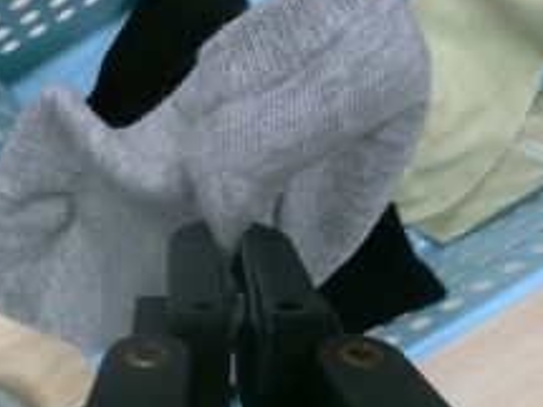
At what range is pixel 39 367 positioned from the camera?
265mm

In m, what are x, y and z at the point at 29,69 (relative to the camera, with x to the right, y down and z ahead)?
(-0.121, -0.068, 0.262)

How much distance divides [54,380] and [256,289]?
222mm

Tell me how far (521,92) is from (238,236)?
0.758 feet

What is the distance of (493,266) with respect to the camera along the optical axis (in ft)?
0.827

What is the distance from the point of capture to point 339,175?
137 millimetres

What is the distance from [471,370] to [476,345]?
0.014 m

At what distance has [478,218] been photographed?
11.70 inches

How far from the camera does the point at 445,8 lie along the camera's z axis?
0.299 m

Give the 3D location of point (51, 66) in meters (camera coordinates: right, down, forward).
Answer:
(-0.111, -0.069, 0.266)

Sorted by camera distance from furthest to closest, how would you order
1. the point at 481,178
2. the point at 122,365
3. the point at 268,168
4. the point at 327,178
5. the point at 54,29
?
the point at 481,178 → the point at 54,29 → the point at 327,178 → the point at 268,168 → the point at 122,365

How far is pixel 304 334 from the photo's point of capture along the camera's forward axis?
0.079m

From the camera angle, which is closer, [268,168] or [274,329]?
[274,329]

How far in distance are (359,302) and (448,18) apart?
0.152m

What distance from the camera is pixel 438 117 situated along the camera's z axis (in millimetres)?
296

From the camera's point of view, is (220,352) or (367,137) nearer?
(220,352)

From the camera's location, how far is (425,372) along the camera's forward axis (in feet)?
1.018
